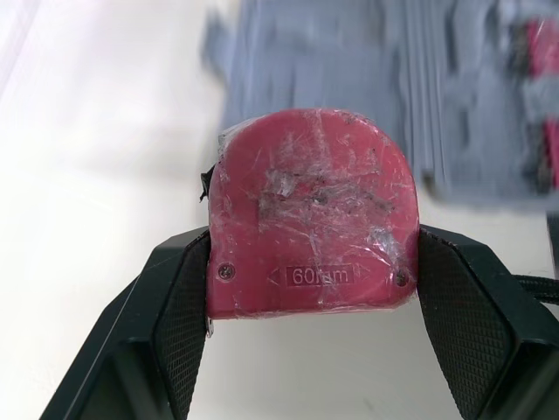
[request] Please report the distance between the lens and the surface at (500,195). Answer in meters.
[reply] Looks like 0.205m.
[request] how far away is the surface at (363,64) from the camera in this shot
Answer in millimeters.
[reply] The camera is 241mm from the surface at (363,64).
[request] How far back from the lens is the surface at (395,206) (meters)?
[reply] The camera is 0.093m from the surface at (395,206).
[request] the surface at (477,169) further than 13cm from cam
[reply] Yes.
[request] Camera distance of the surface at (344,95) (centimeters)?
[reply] I'd estimate 23.6cm.
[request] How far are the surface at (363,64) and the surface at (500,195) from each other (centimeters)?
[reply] I get 12.5cm.
